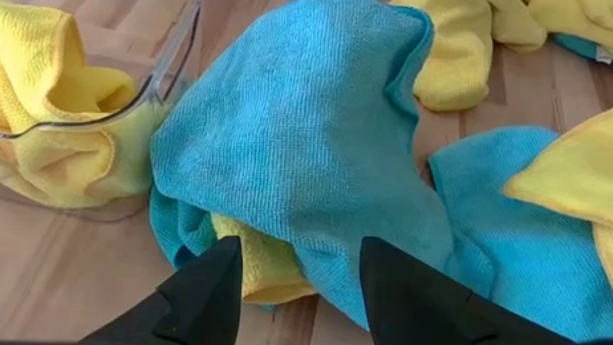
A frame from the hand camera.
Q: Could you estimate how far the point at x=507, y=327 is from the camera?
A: It's roughly 6.4 centimeters from the lens.
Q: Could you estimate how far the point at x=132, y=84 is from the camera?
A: It's roughly 31.1 centimeters from the lens.
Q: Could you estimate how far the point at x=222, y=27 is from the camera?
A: It's roughly 39.9 centimeters from the lens.
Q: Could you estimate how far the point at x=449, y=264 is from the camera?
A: It's roughly 27.6 centimeters from the lens.
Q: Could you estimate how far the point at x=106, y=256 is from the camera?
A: It's roughly 25.2 centimeters from the lens.
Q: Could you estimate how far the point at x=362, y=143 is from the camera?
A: It's roughly 23.9 centimeters from the lens.
